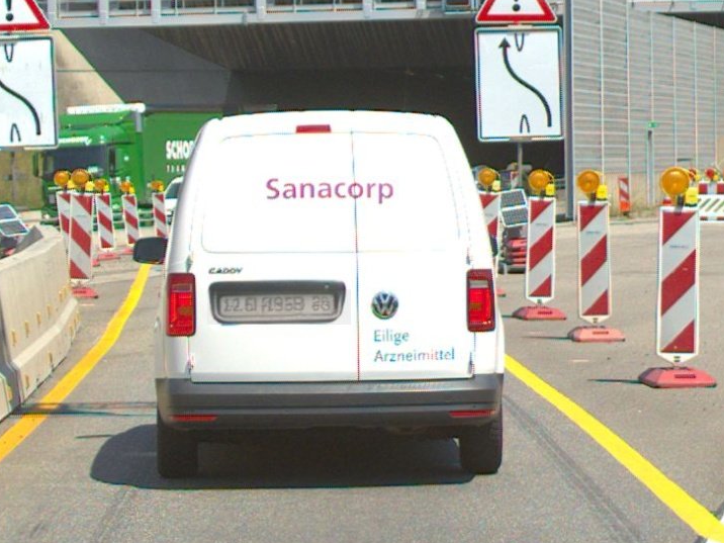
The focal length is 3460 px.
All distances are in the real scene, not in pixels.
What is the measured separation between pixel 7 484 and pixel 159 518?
5.88ft

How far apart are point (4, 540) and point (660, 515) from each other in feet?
9.67

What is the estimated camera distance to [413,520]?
15462 millimetres

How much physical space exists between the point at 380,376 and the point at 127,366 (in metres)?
11.6

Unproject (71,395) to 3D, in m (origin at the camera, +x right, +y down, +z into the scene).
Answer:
(-1.99, 0.85, 23.80)

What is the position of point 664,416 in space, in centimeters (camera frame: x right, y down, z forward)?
(187, 89, 2135)

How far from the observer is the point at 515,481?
17.1 meters

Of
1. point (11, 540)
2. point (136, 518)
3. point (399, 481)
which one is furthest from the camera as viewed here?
point (399, 481)

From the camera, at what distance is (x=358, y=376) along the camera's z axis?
53.9ft

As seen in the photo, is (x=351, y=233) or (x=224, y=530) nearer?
(x=224, y=530)

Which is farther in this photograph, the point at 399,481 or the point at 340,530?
the point at 399,481

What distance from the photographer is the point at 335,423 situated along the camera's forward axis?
16378 millimetres

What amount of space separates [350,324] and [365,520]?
136cm

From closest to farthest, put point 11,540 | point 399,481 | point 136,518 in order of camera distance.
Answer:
point 11,540 → point 136,518 → point 399,481

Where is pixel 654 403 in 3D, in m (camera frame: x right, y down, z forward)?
(1.92, 0.86, 22.69)

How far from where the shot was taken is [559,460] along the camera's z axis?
60.1 feet

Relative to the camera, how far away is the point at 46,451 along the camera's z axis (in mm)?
19374

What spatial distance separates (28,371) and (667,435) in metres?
4.38

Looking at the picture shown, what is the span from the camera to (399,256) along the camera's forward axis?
16439 mm

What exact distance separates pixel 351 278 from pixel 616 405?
612cm

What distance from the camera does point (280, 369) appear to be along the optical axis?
16.4 meters

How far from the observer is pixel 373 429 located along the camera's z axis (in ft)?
53.7
